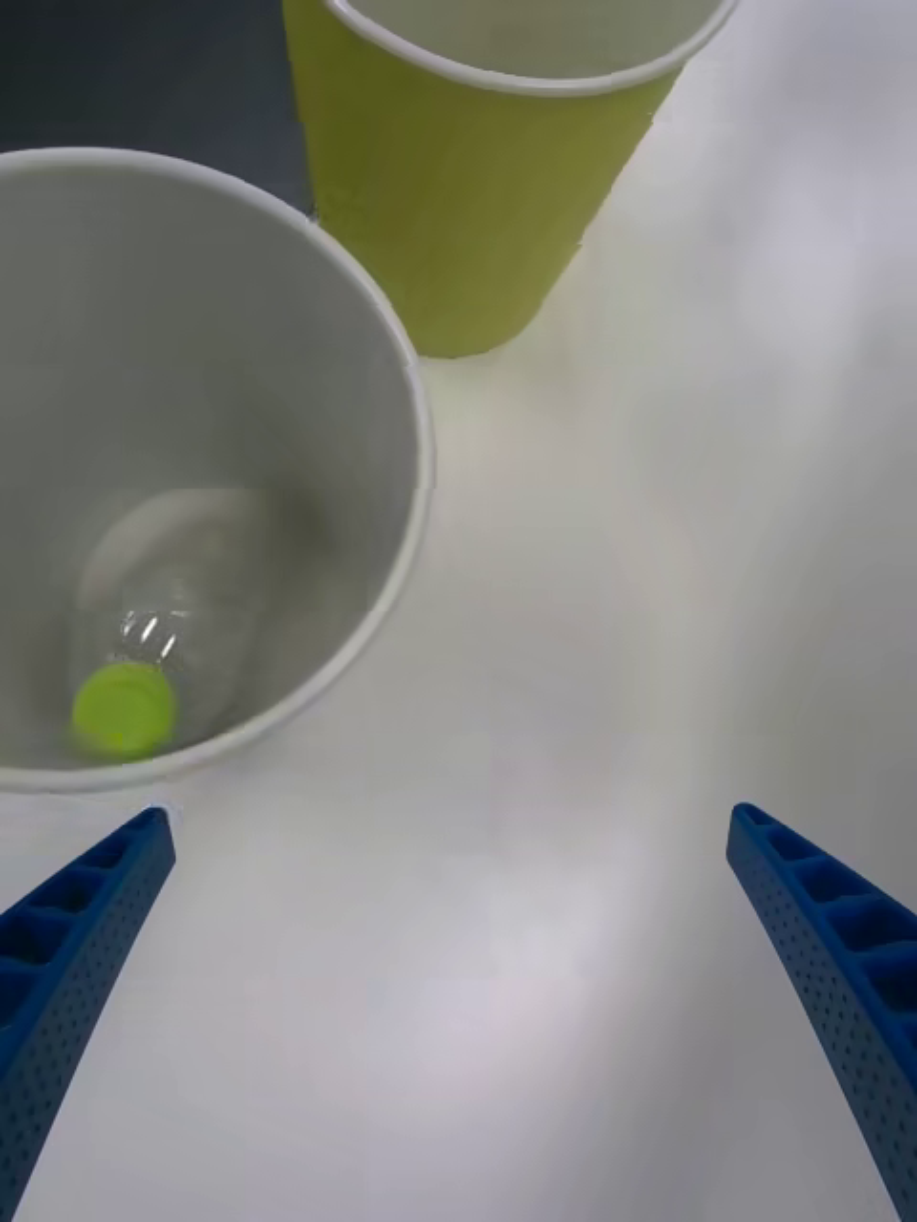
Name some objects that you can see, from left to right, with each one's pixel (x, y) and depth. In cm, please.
- white cup: [165, 321]; 31.8 cm
- clear plastic bottle: [170, 604]; 44.3 cm
- yellow cup: [463, 153]; 31.7 cm

